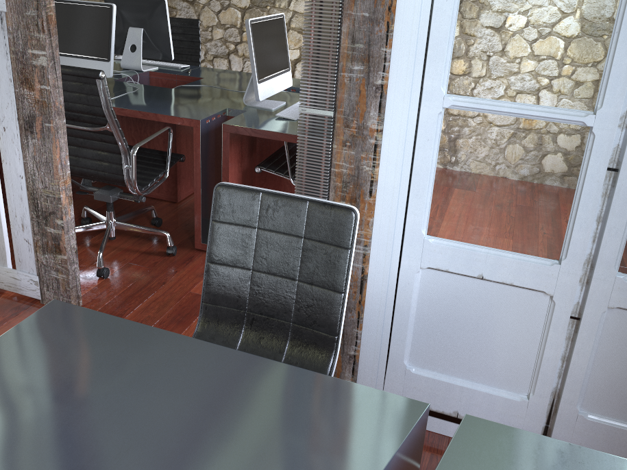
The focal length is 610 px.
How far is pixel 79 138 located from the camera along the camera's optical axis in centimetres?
288

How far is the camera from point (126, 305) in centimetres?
278

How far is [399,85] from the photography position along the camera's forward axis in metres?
1.75

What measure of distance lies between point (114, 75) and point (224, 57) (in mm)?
1413

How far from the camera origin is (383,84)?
5.76 ft

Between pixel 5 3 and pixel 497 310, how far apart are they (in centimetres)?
206

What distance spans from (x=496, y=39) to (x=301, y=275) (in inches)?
33.0

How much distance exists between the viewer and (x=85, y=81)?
2631 millimetres

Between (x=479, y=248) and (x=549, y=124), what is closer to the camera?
(x=549, y=124)

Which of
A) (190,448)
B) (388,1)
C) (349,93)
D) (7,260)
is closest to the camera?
(190,448)

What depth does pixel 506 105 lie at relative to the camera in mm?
1684

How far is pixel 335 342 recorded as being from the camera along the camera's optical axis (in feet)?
5.53

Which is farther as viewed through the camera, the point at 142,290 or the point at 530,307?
the point at 142,290

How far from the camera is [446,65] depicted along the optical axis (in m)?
1.69

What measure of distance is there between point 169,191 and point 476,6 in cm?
265

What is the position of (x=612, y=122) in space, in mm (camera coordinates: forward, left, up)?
(1605, -793, 299)

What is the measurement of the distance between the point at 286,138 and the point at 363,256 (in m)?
1.07

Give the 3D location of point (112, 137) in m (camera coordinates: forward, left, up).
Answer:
(2.79, 0.94, 0.46)

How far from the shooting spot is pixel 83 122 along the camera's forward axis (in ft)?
9.15

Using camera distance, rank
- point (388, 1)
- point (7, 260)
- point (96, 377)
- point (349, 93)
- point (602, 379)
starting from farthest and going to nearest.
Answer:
point (7, 260) > point (602, 379) > point (349, 93) > point (388, 1) > point (96, 377)

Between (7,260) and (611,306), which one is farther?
(7,260)

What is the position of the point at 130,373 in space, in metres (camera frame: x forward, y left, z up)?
(1.35, 0.40, -0.30)

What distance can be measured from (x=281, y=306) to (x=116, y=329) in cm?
45
